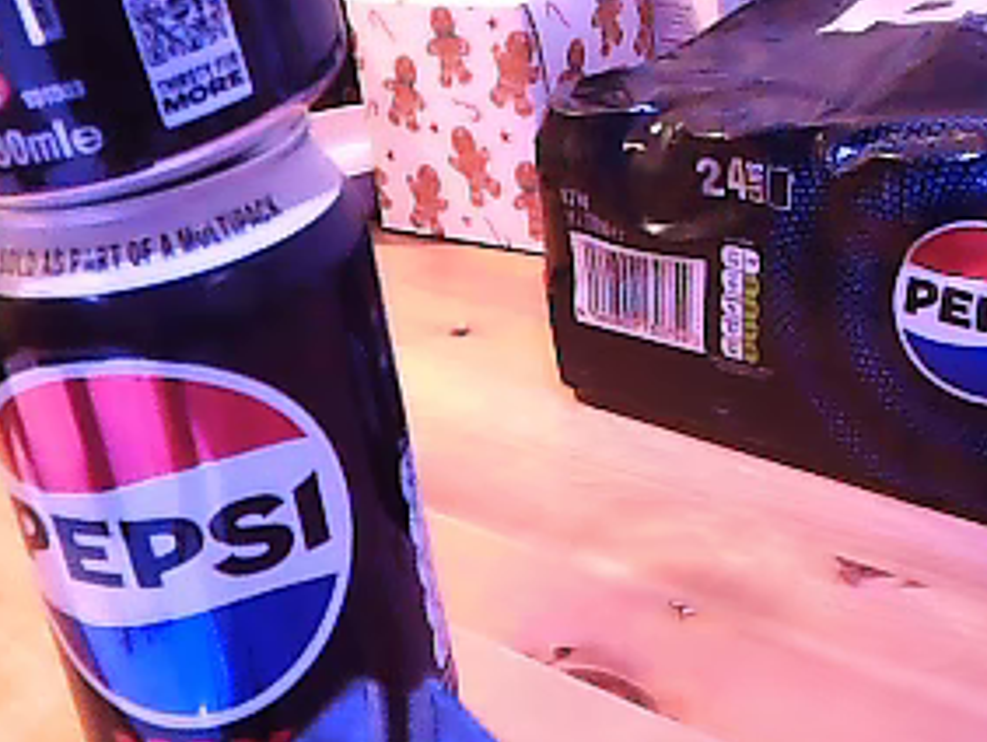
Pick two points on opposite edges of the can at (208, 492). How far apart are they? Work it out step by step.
Actual size ≈ 6.1 cm
Edge pixels: (27, 549), (405, 431)
Apparent size = √((405 - 27)² + (549 - 431)²) = 396 px
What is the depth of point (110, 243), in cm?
21.3
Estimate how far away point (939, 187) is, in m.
0.47
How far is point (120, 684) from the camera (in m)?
0.24
